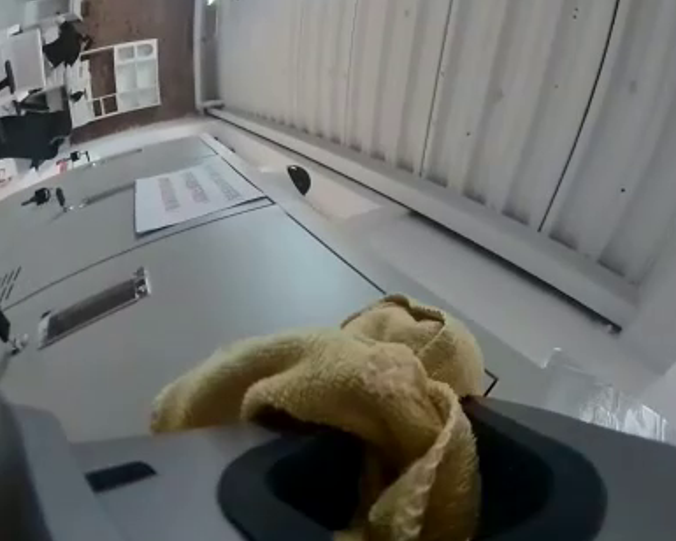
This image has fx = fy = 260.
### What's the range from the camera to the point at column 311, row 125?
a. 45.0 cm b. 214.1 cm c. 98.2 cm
b

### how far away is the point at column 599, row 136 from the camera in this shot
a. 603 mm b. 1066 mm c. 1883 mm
a

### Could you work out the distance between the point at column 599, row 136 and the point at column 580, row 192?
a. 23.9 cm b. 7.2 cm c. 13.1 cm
a

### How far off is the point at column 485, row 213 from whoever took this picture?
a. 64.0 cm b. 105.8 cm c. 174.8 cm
b

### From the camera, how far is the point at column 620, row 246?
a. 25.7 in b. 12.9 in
a

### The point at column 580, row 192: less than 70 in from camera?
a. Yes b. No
a

